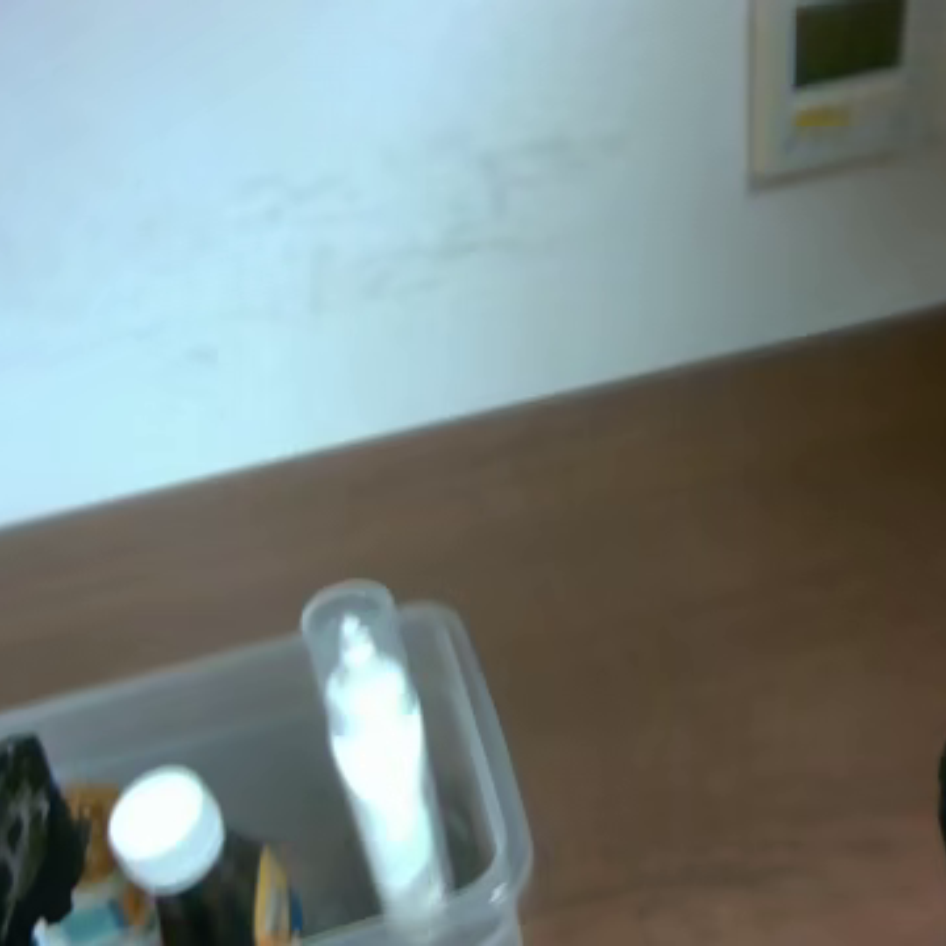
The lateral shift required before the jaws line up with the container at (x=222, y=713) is 9.7 cm to the left.
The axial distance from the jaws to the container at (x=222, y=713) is 19.5 cm.
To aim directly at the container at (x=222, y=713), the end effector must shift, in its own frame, down.
